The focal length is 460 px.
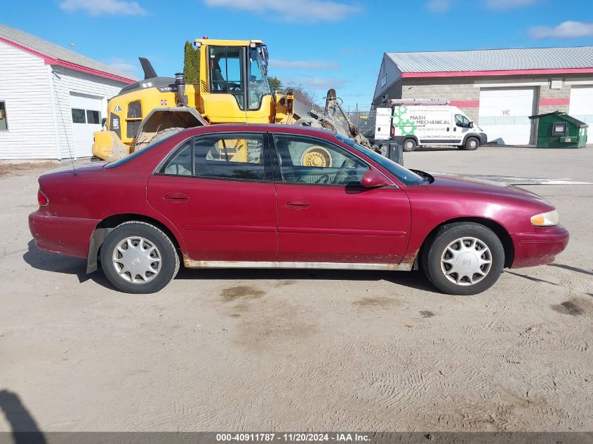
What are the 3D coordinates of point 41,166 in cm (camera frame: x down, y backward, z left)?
(-206, -1717, 945)

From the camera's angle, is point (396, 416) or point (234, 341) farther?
point (234, 341)

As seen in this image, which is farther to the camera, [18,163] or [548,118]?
[548,118]

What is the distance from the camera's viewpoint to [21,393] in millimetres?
2799

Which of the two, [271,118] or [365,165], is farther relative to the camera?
[271,118]

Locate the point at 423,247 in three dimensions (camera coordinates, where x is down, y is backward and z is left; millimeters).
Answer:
(232, -4254, -1168)

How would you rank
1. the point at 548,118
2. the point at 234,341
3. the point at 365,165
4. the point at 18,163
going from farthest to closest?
the point at 548,118 > the point at 18,163 > the point at 365,165 > the point at 234,341

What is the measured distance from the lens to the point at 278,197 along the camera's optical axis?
4.14 m

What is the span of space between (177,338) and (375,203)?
1998 millimetres

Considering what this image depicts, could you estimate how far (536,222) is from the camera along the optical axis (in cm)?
415

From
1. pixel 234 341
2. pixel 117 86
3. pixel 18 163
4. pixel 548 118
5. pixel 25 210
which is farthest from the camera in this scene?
pixel 548 118

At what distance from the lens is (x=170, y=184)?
4.23 meters

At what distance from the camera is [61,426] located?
98.8 inches

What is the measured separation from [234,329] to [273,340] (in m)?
0.36

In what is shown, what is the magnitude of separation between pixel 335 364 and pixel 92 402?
1.52 m

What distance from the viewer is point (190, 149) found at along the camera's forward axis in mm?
4348

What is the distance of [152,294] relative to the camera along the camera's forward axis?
4332 millimetres

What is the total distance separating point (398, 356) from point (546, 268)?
2.80m

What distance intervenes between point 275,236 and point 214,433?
2016 mm

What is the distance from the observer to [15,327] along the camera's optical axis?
12.0 feet

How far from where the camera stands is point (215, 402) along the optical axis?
2.71m

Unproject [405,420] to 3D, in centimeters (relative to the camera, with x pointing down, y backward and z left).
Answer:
(110, -255, -60)

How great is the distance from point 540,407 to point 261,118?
8.64m
